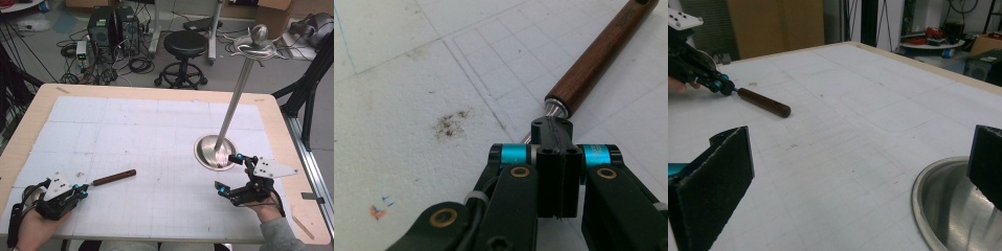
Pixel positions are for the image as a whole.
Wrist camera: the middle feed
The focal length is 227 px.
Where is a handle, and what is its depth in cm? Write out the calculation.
Position in the image: (596, 63)
Opposite edges: (592, 42), (613, 58)
Span in pixels = √((613 - 592)² + (58 - 42)²) = 26 px
Real span ≈ 1.6 cm
Distance = focal length × real span / span in pixels = 227 × 1.6 / 26 = 14.0 cm
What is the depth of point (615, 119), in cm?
12.5
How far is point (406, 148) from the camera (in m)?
0.123
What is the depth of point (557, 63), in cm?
15.1
